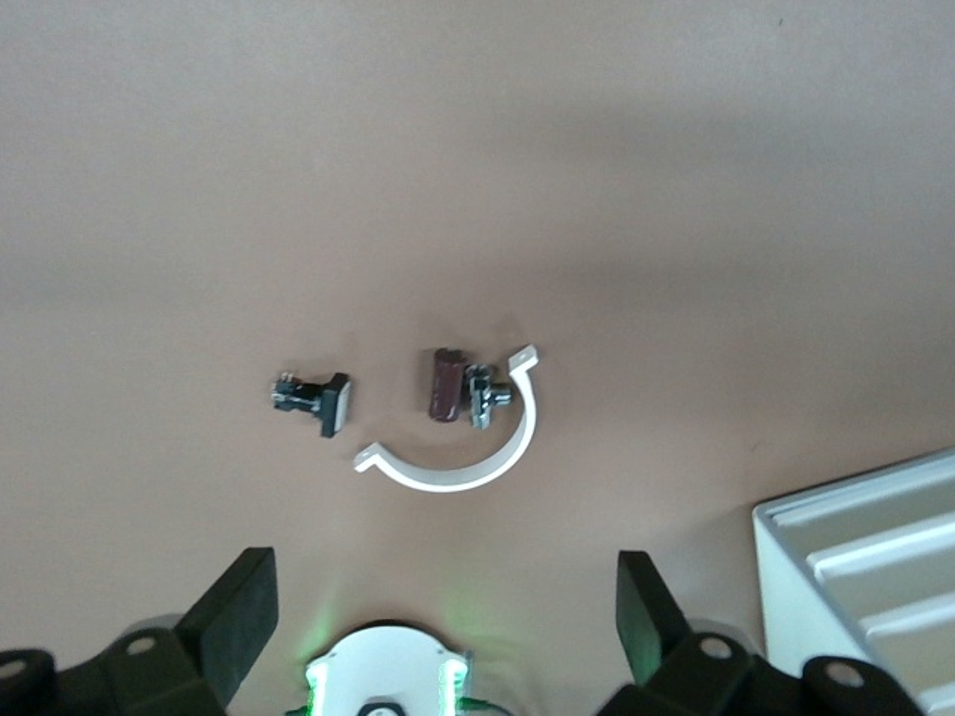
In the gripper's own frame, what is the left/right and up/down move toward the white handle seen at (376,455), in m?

0.090 meters left; 0.057 meters down

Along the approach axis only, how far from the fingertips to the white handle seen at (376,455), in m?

0.377 meters

